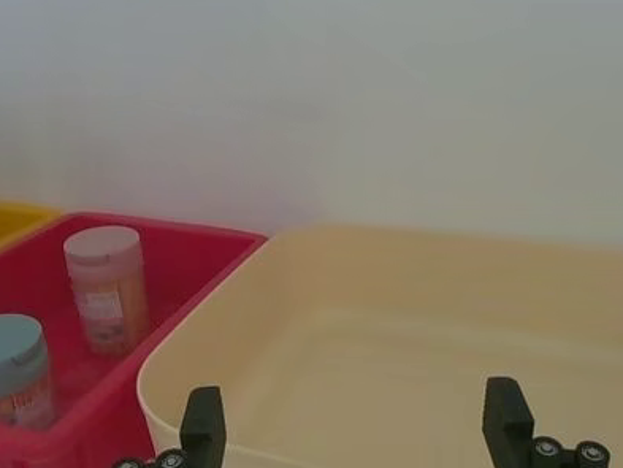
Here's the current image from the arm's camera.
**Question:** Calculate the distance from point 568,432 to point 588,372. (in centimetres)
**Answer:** 6.6 cm.

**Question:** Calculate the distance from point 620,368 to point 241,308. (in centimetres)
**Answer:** 25.2 cm.

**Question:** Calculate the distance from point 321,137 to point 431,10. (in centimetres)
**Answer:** 11.5 cm.

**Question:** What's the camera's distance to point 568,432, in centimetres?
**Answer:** 35.2 cm.

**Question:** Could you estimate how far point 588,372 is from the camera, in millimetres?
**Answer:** 403 mm.

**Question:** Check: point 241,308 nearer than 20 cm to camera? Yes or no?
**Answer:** No.

